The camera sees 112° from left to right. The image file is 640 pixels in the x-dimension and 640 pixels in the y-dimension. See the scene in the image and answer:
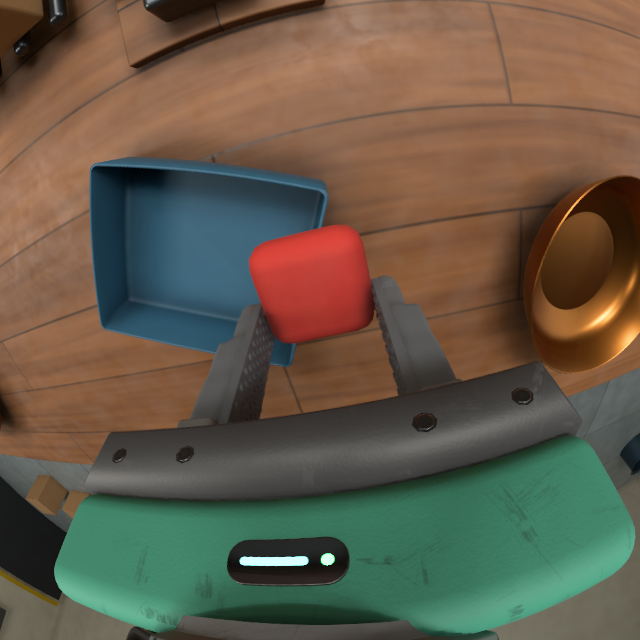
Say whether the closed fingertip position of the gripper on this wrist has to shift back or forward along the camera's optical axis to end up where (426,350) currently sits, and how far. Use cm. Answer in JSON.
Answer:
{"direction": "back", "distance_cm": 6.0}

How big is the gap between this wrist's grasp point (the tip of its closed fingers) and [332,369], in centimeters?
27.9

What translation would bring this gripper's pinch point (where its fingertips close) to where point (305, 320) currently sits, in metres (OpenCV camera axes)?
(-0.007, 0.006, -0.012)

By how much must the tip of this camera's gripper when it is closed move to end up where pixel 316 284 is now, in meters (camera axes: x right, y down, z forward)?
(-0.002, -0.009, -0.021)

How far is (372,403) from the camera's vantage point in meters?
0.065

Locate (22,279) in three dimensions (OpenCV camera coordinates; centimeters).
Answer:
(-45.0, -6.1, 34.8)

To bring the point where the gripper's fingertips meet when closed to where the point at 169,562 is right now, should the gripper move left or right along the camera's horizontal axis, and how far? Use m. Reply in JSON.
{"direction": "left", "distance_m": 0.026}

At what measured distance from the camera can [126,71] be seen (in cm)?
23.0

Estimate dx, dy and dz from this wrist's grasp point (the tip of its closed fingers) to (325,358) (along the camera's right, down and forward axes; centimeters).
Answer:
(0.7, 5.4, 26.0)

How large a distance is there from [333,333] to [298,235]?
4.6cm

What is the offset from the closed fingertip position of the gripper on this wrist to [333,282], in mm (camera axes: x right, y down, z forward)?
(5, -10, -21)

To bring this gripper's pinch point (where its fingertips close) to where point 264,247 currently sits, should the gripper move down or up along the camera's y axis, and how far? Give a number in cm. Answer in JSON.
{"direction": "up", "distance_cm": 2.4}

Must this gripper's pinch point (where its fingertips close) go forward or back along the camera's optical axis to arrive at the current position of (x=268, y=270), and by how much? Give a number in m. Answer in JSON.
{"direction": "back", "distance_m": 0.024}

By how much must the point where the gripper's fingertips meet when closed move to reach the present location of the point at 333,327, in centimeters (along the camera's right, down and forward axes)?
(0.6, 0.9, -1.0)

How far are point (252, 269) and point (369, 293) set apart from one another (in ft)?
0.165

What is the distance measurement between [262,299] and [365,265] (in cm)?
4.6

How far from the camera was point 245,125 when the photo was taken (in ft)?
0.894

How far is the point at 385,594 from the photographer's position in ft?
0.105

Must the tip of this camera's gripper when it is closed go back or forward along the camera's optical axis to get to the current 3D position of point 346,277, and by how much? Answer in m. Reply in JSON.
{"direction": "back", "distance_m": 0.023}

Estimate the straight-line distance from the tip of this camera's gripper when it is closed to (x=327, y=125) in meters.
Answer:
0.217
